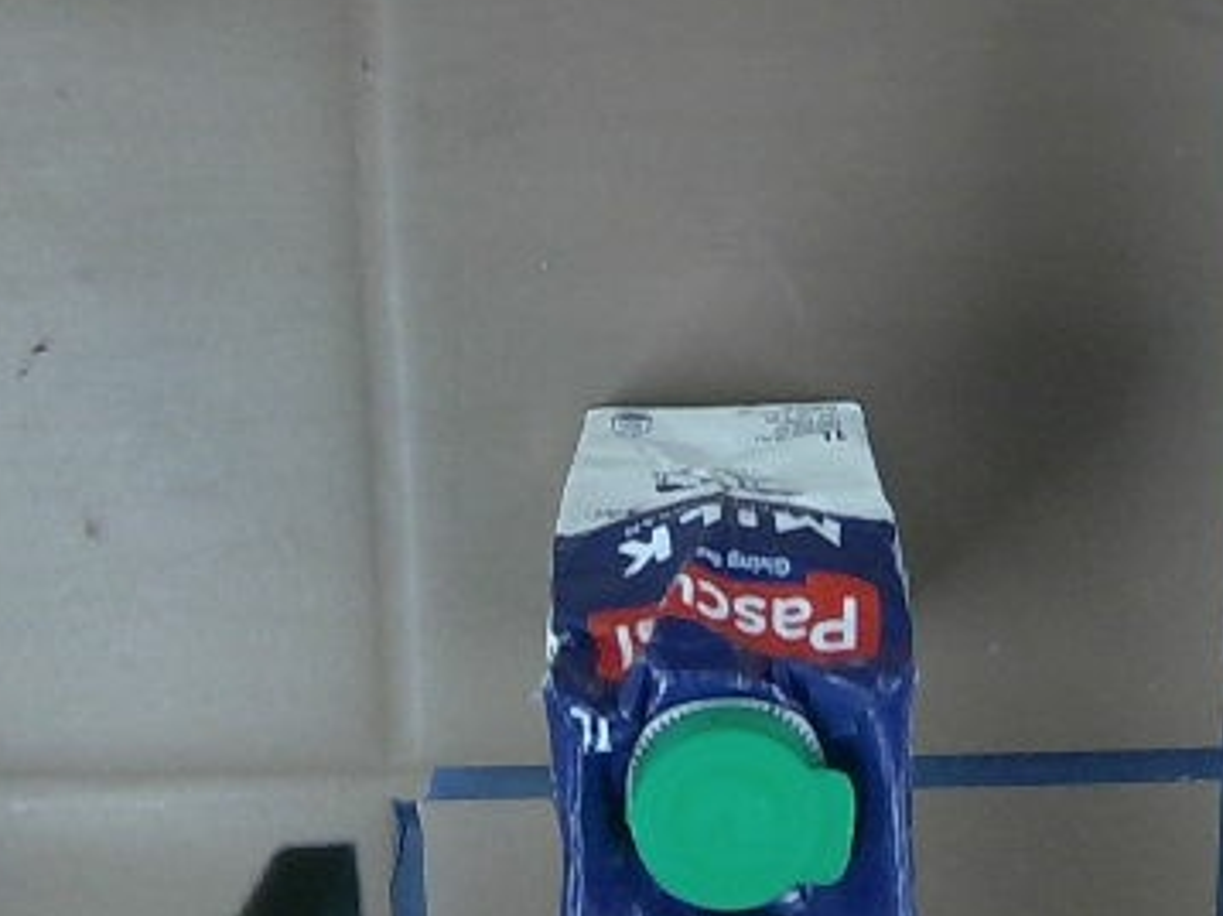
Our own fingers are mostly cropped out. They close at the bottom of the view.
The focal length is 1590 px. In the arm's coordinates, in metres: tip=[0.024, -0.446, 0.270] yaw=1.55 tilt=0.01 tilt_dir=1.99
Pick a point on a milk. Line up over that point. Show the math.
Milk: pixel (729, 818)
Going straight down, the gripper lands at: (786, 565)
Offset right in the picture ≈ -0.010 m
Offset up in the picture ≈ -0.029 m
Picture right, in the arm's axes = (cos(yaw), sin(yaw)) = (cos(1.55), sin(1.55)) = (0.021, 1.000)
Picture up, in the arm's axes = (-sin(yaw), cos(yaw)) = (-1.000, 0.021)
Move = offset right × picture right + offset up × picture up = -0.010 × (0.021, 1.000) + (-0.029) × (-1.000, 0.021) = (0.029, -0.011) m
Target = tip + move = (0.024, -0.446) + (0.029, -0.011) = (0.053, -0.457) m
Distance to move = √(0.029² + (-0.011)²) = 0.031 m
Lined up already (within 0.02 m)? 0.031 ≥ 0.02, so no
